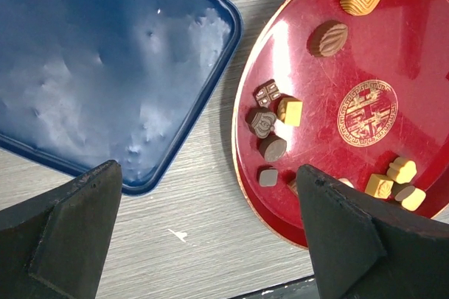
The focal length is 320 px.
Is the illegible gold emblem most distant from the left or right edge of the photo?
left
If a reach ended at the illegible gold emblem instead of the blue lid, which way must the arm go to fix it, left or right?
left
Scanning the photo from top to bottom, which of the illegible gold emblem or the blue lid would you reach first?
the blue lid
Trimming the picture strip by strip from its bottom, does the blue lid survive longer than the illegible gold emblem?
yes
